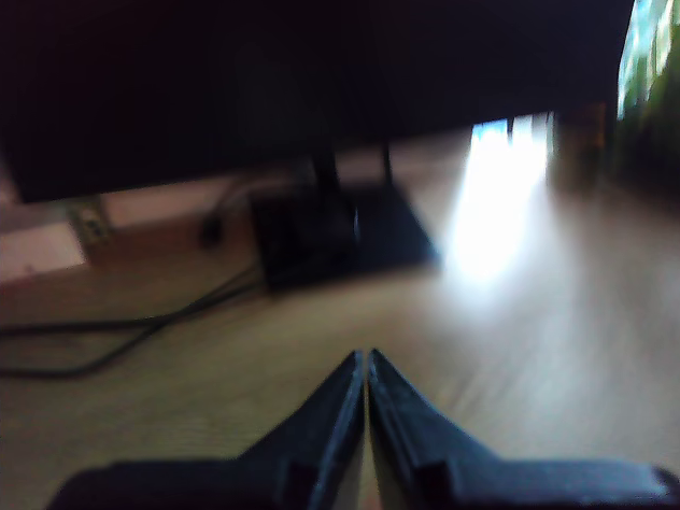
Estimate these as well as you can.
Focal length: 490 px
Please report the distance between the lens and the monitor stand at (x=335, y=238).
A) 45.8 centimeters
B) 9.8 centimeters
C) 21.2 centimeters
A
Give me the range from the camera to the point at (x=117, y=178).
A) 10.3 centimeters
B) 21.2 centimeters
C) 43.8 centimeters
C
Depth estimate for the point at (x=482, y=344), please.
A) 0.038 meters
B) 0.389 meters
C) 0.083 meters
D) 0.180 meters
B
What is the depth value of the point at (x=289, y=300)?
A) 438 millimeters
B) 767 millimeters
A
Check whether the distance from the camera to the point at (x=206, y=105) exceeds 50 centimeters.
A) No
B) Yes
A
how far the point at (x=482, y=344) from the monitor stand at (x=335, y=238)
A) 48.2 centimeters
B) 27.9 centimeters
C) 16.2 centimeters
C
